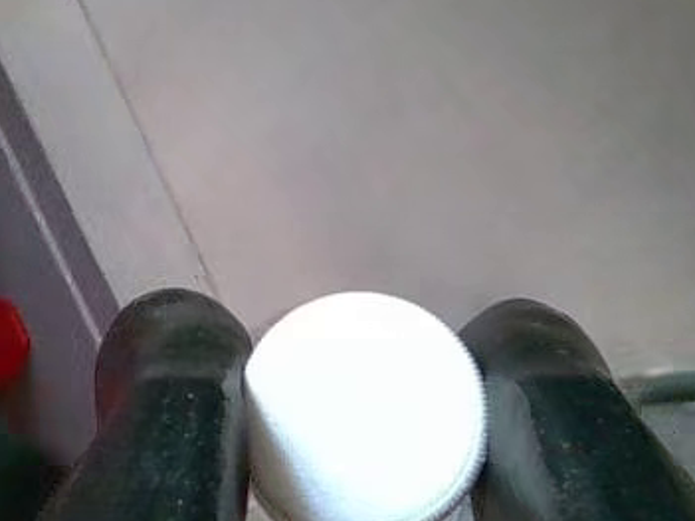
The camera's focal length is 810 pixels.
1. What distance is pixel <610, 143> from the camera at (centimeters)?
64.9 cm.
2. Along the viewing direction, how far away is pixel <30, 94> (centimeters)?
69.4 cm.
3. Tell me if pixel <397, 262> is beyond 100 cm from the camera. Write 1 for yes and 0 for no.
0
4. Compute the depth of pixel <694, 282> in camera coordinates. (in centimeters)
63.5 cm.
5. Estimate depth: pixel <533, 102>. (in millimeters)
657 mm.
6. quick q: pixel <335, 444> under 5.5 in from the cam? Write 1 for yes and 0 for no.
1
